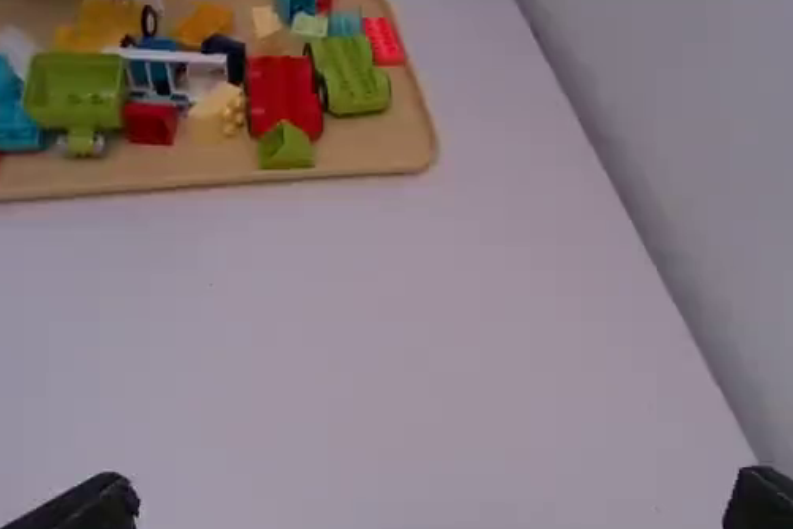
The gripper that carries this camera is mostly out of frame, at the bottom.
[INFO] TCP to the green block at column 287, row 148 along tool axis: 411 millimeters
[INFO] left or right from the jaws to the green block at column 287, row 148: left
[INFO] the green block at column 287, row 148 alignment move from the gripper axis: left: 115 millimeters; down: 48 millimeters
